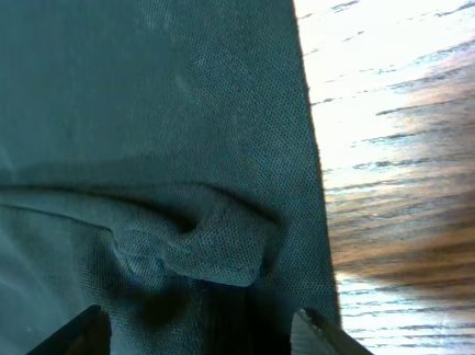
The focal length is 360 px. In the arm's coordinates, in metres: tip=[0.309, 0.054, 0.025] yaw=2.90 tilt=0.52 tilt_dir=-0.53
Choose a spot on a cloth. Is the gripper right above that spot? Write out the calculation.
Cloth: at (87, 171)
Going straight down, the gripper lands at: (243, 277)
Gap right in the picture ≈ -0.078 m
Gap up in the picture ≈ 0.026 m
Picture right, in the arm's axes = (cos(yaw), sin(yaw)) = (cos(2.90), sin(2.90)) = (-0.971, 0.239)
Picture up, in the arm's axes = (-sin(yaw), cos(yaw)) = (-0.239, -0.971)
Move = gap right × picture right + gap up × picture up = -0.078 × (-0.971, 0.239) + 0.026 × (-0.239, -0.971) = (0.070, -0.044) m
New position = tip + move = (0.309, 0.054) + (0.070, -0.044) = (0.379, 0.010) m
Distance to move = √(0.070² + (-0.044)²) = 0.083 m
Lined up (within 0.02 m)? 0.083 ≥ 0.02, so no
